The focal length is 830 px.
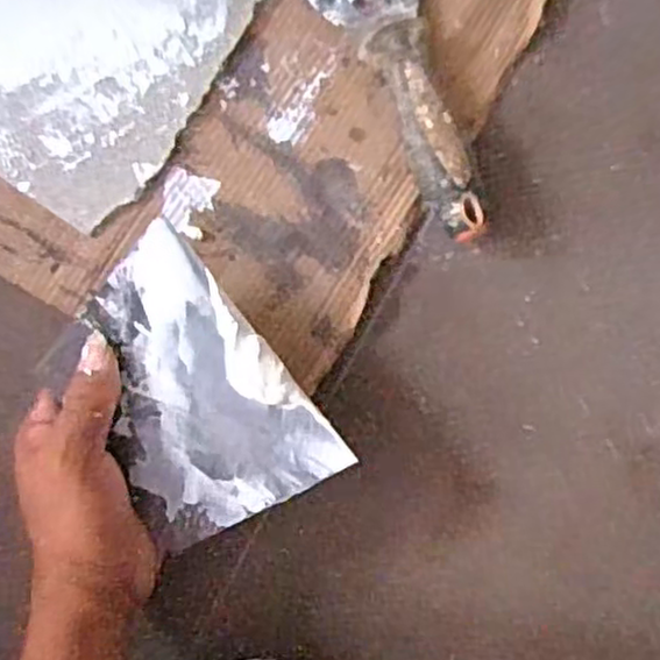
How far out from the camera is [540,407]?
47.9 centimetres

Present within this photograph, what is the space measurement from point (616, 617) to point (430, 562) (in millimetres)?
109

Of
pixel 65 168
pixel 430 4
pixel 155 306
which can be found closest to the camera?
pixel 155 306

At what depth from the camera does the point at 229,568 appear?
404 millimetres

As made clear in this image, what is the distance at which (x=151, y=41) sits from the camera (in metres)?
0.460

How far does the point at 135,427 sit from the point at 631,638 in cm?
29.6

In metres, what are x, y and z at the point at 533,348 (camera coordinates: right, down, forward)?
(0.108, 0.012, 0.481)

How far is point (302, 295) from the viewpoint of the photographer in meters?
0.455

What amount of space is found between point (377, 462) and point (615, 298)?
0.525 ft

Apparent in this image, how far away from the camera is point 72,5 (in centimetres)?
45.5

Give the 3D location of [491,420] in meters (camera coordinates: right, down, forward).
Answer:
(0.085, 0.051, 0.473)

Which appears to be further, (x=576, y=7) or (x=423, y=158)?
(x=576, y=7)

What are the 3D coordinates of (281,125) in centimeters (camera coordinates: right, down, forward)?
(-3.0, -11.2, 47.1)

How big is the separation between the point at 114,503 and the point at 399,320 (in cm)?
18.6

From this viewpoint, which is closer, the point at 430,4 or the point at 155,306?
the point at 155,306

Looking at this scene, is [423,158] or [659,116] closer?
[423,158]

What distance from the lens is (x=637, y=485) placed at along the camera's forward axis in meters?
0.486

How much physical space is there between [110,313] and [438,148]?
18.9 centimetres

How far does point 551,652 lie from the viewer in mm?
467

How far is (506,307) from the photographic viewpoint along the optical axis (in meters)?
0.481

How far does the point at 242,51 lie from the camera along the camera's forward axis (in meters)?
0.474

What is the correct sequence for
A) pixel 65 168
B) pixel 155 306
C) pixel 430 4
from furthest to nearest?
1. pixel 430 4
2. pixel 65 168
3. pixel 155 306

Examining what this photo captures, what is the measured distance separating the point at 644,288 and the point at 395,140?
159 millimetres
